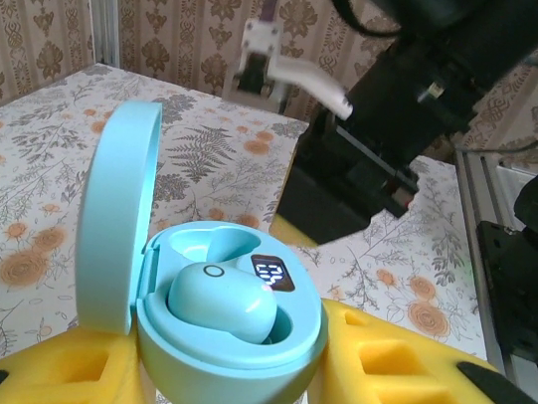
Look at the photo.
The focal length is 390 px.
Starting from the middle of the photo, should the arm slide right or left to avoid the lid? right
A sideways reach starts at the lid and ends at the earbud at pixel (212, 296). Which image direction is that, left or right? right
